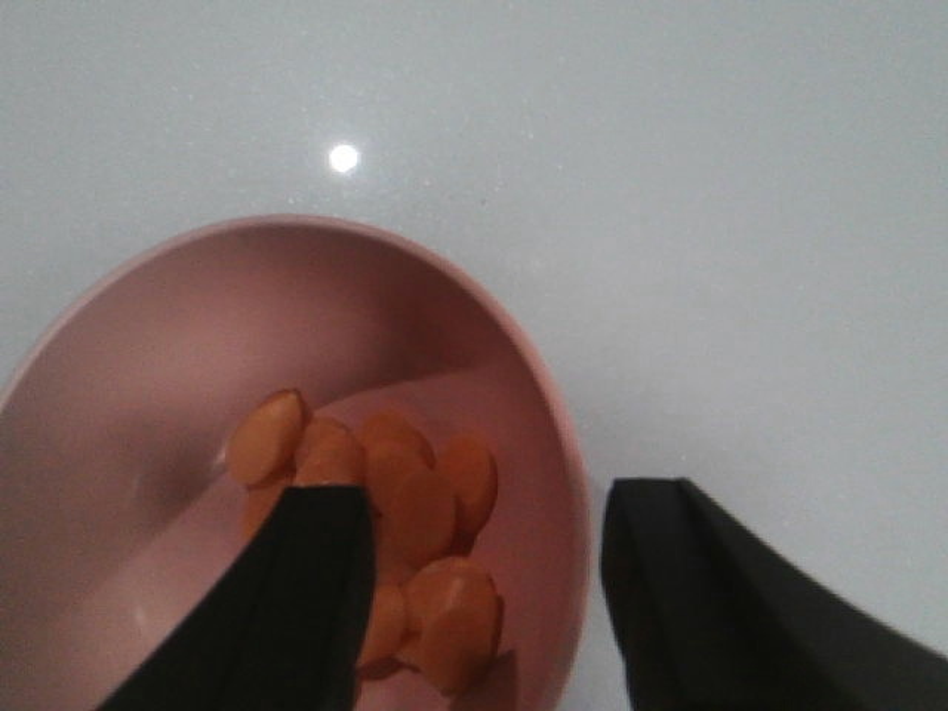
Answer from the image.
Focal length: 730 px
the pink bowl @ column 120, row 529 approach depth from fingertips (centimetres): 6.6
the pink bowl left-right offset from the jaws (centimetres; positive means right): -9.6
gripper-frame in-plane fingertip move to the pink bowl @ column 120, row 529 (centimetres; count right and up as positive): (-9.6, -4.5)
